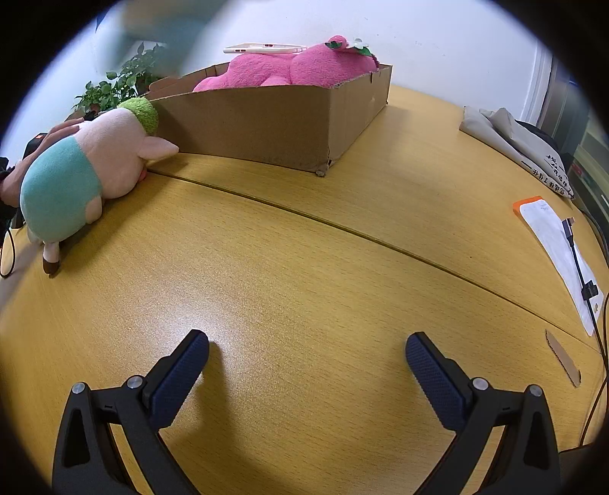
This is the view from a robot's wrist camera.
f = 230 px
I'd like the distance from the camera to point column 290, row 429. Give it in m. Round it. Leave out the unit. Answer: 0.10
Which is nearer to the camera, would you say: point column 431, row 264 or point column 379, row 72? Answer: point column 431, row 264
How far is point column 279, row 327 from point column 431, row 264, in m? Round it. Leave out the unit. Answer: 0.12
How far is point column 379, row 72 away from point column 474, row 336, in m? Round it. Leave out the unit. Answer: 0.36
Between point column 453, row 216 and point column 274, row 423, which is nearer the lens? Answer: point column 274, row 423
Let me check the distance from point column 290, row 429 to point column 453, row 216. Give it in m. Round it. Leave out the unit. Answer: 0.22
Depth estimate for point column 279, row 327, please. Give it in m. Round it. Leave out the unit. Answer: 0.13
